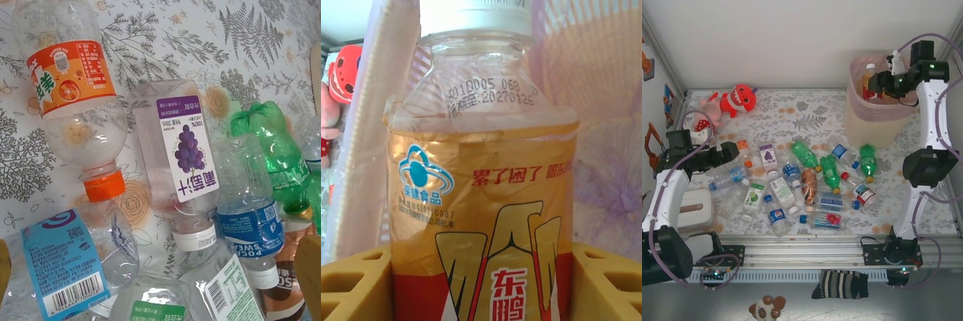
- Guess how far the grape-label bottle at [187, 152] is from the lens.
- Approximately 26.5 cm.
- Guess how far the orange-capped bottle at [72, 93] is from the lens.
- Approximately 19.4 cm.
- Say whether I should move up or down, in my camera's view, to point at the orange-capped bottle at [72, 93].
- Move up in the image.
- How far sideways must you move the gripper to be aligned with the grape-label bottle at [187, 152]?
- Approximately 3.4 cm to the right.
